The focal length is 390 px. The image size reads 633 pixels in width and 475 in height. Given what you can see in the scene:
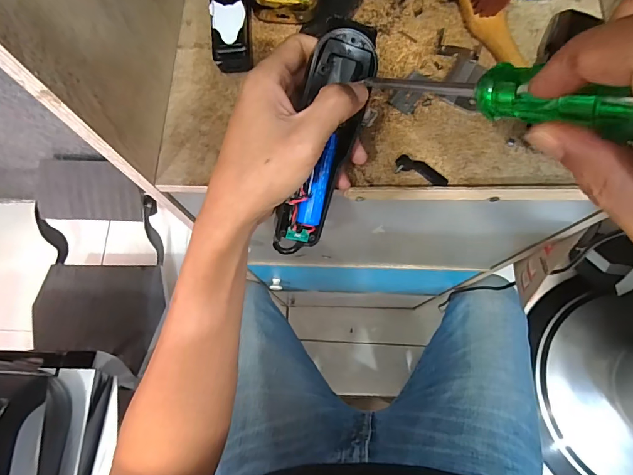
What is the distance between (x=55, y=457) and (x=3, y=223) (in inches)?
39.78

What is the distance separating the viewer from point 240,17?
31.9 cm

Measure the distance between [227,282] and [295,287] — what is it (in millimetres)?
484

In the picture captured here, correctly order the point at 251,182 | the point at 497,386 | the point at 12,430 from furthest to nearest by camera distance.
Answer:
the point at 497,386 → the point at 12,430 → the point at 251,182

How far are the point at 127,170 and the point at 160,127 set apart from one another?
60 millimetres

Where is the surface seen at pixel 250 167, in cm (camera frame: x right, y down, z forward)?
(-4.2, -4.5, 24.7)

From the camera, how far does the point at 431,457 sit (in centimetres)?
50.1

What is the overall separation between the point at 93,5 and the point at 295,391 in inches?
20.12

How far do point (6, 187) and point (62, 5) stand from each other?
49.51 inches

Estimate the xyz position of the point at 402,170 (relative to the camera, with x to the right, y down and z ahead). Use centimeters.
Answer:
(6.8, -5.3, 30.8)

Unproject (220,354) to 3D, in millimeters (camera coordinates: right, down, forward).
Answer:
(-77, 93, 310)

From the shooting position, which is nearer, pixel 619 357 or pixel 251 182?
pixel 251 182

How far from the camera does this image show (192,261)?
0.27 m

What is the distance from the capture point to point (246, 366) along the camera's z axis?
0.60 m

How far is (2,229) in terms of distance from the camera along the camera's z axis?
4.198 ft

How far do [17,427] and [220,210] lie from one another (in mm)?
338

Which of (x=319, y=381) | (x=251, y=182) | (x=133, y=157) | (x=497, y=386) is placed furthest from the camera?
(x=319, y=381)

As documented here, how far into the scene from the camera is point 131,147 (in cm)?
28.0

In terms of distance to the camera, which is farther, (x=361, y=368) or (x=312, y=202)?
(x=361, y=368)

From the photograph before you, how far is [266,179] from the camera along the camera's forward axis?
0.808ft

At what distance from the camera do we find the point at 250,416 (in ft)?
1.79

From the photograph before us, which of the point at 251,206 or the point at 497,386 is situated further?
the point at 497,386

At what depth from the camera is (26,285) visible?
4.225 ft
